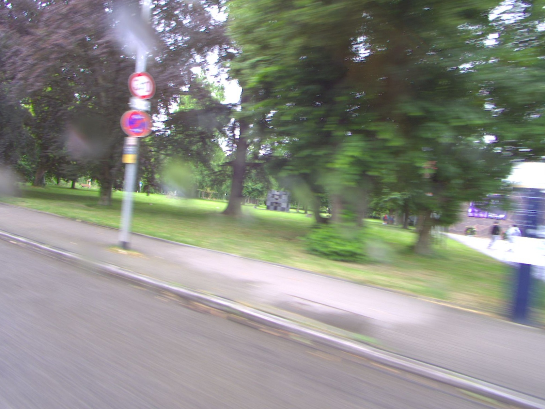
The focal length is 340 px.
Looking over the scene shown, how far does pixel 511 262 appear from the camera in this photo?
1494 cm

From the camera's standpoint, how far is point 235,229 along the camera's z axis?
1507cm

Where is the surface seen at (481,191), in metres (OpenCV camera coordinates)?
(6.55, -0.40, 10.84)

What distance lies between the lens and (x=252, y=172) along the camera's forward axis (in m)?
29.3

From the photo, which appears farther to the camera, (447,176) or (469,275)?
(447,176)

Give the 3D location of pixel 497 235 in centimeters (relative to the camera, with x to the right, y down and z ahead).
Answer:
(1462, 194, 2248)

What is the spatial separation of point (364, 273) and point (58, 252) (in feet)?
22.6

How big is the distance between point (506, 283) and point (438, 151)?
12.4 feet

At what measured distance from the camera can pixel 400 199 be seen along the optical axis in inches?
1179

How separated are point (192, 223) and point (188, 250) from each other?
6.99 metres

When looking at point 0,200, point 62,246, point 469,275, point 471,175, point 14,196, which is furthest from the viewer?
point 14,196

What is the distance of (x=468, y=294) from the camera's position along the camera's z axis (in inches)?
277

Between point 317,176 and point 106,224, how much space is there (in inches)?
305

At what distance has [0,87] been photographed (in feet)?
57.6

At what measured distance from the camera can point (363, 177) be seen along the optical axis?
916cm

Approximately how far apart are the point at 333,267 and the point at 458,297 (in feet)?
8.50

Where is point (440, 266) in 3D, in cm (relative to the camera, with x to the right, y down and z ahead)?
(498, 178, 1016)

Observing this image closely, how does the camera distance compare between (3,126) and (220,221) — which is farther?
(3,126)

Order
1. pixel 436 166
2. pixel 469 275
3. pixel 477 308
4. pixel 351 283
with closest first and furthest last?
pixel 477 308 → pixel 351 283 → pixel 469 275 → pixel 436 166

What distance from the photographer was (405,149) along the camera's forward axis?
9.09m

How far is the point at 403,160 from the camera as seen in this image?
8804 mm

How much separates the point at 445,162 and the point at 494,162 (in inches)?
84.0

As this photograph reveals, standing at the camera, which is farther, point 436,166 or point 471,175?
point 471,175
